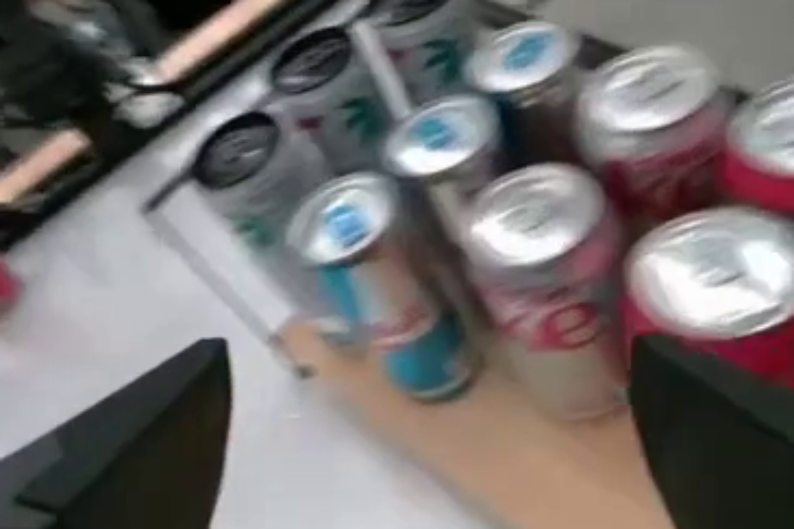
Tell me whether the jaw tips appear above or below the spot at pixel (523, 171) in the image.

In the image, the jaw tips are below the spot at pixel (523, 171).

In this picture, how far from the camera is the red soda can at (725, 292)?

Somewhere near 0.23 m.

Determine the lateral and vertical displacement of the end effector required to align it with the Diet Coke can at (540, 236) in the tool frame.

It's 0.06 m right and 0.04 m down.

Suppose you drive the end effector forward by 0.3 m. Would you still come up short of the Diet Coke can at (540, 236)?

no

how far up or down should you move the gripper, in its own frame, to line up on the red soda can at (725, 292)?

Move the gripper 0.04 m down.

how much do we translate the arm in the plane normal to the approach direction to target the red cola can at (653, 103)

Shift it 0.11 m right and 0.01 m up.

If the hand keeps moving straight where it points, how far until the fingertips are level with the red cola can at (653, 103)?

About 0.21 m, forward only.

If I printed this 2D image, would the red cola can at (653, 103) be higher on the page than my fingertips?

Yes.

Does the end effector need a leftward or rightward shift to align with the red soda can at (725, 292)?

Confirmed: right.

